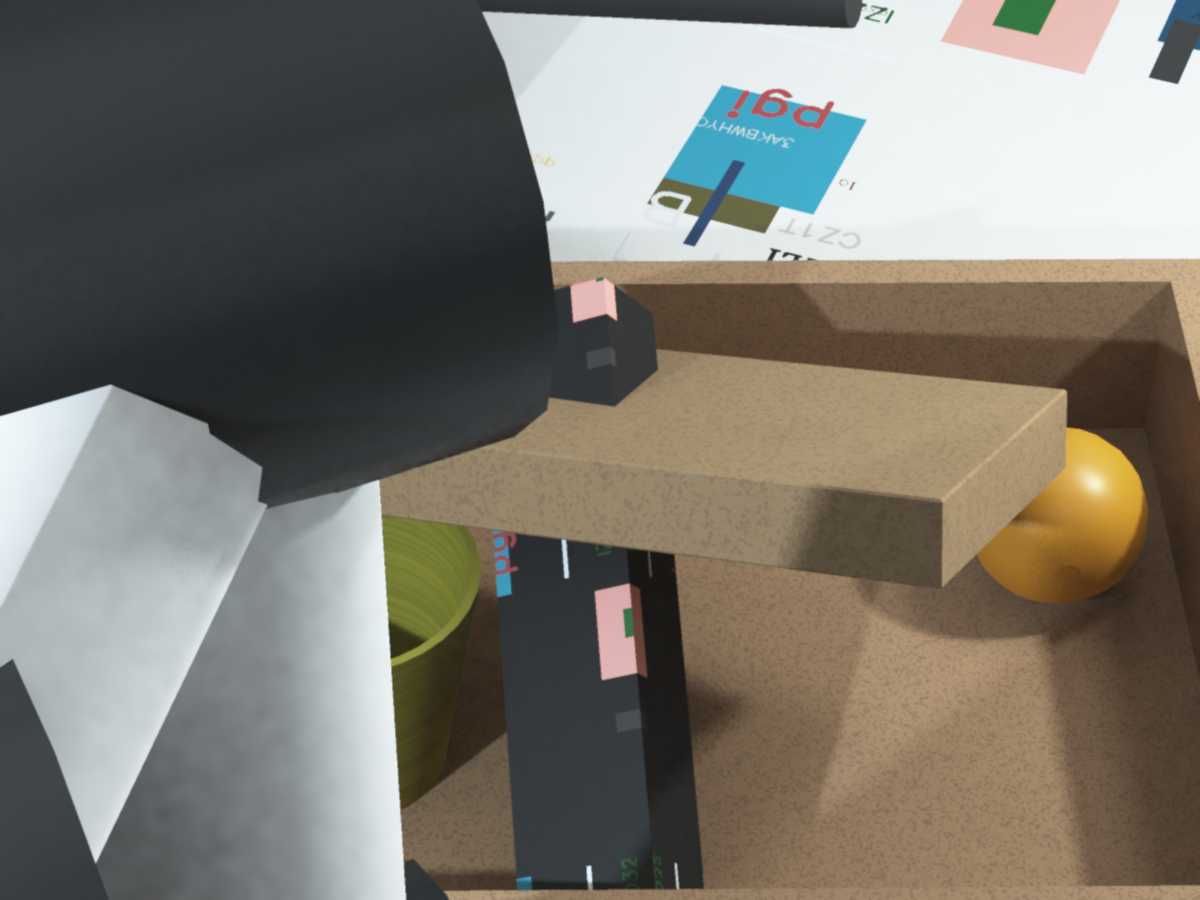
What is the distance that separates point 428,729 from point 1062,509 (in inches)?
9.03

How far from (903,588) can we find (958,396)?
0.130 m

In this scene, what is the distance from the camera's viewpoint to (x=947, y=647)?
1022 mm

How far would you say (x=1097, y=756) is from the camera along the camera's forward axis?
38.81 inches

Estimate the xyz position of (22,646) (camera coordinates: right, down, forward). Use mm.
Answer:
(-91, 31, 462)

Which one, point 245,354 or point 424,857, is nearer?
point 245,354

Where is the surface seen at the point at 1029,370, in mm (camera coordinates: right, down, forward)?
(159, -29, 1084)

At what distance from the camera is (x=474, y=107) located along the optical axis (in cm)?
48.8

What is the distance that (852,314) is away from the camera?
41.90 inches

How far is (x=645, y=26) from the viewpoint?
130.0cm

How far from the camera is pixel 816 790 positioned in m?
0.975

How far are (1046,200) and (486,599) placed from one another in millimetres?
323

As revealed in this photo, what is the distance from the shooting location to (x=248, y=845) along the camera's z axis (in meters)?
0.578

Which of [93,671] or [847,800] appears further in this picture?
[847,800]

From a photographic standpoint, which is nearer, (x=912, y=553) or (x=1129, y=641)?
(x=912, y=553)

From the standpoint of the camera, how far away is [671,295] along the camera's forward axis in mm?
1057

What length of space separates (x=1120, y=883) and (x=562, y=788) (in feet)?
0.618
